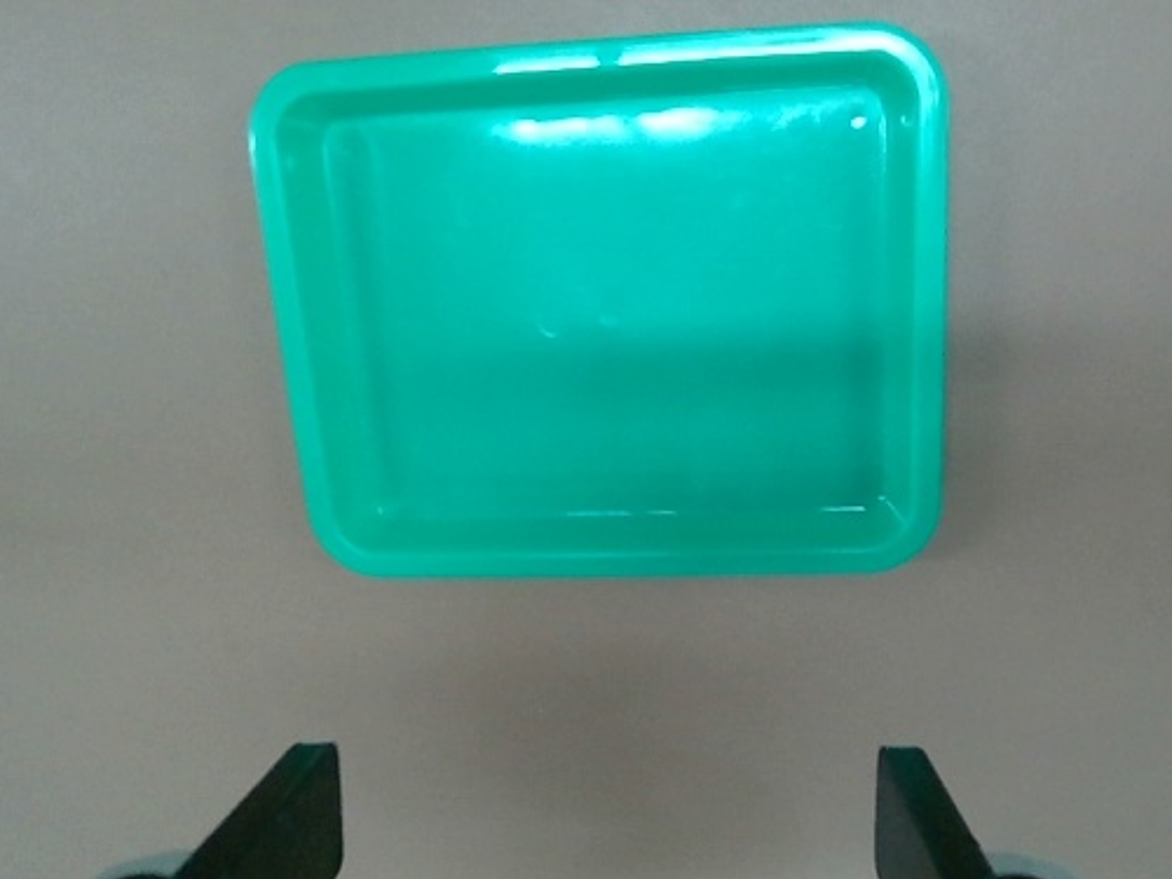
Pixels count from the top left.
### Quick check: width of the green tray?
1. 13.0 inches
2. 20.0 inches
1

